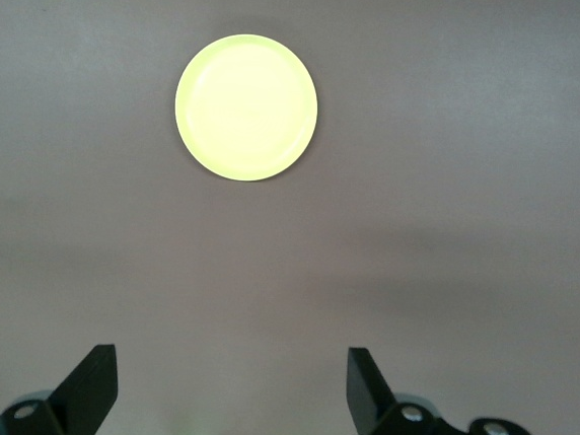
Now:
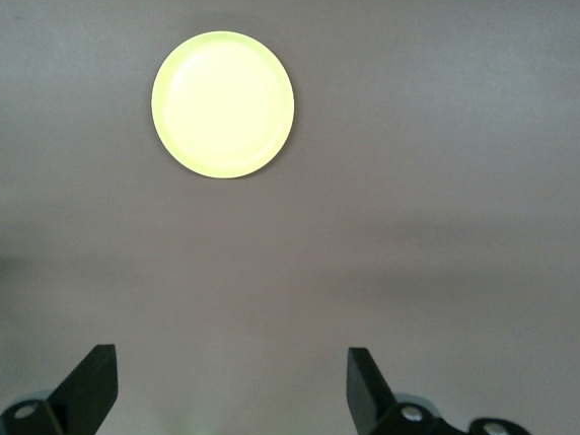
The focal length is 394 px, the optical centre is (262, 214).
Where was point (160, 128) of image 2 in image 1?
[182, 127]
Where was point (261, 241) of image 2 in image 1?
[275, 245]
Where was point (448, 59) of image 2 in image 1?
[471, 74]
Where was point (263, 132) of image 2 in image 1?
[284, 136]
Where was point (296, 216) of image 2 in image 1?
[312, 222]
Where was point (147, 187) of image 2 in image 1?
[165, 185]
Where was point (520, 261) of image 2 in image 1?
[531, 276]
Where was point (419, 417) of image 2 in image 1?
on the gripper
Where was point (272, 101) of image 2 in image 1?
[295, 107]
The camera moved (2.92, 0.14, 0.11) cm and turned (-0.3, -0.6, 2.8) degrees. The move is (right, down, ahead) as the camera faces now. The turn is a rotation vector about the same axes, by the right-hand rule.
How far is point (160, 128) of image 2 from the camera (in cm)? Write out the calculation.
Same point in image 1: (182, 127)
Lens distortion: small
Without the rotation = (182, 127) rotated by (0.3, 0.6, -2.8) degrees = (182, 129)
Disparity in x = 182 - 160 = 22 px
Pixels from centre = 182 - 262 = -80 px
Depth = (focal length · move right - pixels from centre · move ahead) / disparity = (394 · 2.92 - (-80) · 0.11) / 22 = (1150.48 - (-8.8)) / 22 = 1159.28 / 22 = 52.7 cm
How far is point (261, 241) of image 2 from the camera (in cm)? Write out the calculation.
Same point in image 1: (275, 245)
Lens distortion: small
Without the rotation = (275, 245) rotated by (0.3, 0.6, -2.8) degrees = (281, 242)
Disparity in x = 281 - 261 = 20 px
Pixels from centre = 281 - 262 = 19 px
Depth = (focal length · move right - pixels from centre · move ahead) / disparity = (394 · 2.92 - 19 · 0.11) / 20 = (1150.48 - 2.09) / 20 = 1148.39 / 20 = 57.4 cm
